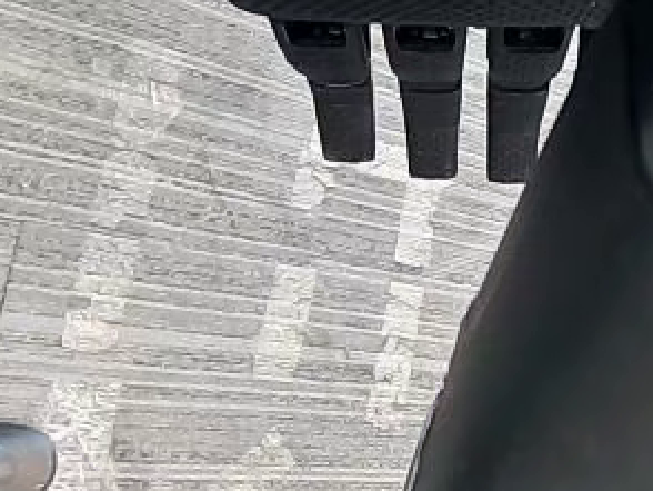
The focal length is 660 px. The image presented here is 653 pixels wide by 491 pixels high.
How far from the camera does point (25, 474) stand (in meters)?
0.58

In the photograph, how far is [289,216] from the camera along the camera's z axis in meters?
0.68

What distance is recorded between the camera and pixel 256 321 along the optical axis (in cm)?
66.3

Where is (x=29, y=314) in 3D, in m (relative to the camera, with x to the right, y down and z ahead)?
(-0.228, 0.054, 0.605)

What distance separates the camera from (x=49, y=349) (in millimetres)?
609

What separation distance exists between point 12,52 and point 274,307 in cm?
30.3

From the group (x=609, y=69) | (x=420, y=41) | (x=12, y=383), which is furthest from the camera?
(x=12, y=383)

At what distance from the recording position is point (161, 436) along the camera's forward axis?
2.074 feet

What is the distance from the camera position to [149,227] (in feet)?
2.09

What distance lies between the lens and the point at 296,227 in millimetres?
680

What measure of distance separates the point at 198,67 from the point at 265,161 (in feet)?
0.34

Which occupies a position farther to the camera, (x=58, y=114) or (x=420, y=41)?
(x=58, y=114)

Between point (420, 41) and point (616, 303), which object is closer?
point (616, 303)

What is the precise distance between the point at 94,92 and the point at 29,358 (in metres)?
0.23

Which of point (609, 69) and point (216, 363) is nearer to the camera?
point (609, 69)

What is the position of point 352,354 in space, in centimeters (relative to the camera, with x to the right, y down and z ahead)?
(2.9, 11.0, 68.9)

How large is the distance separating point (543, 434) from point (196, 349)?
1.983 feet

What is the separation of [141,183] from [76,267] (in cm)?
8.7

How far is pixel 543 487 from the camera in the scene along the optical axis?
0.06 meters

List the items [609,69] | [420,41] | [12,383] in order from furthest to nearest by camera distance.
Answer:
[12,383]
[420,41]
[609,69]

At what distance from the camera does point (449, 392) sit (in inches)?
2.87

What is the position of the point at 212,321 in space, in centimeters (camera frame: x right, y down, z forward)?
(-9.8, 6.8, 65.0)

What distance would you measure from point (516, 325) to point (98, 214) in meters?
0.60
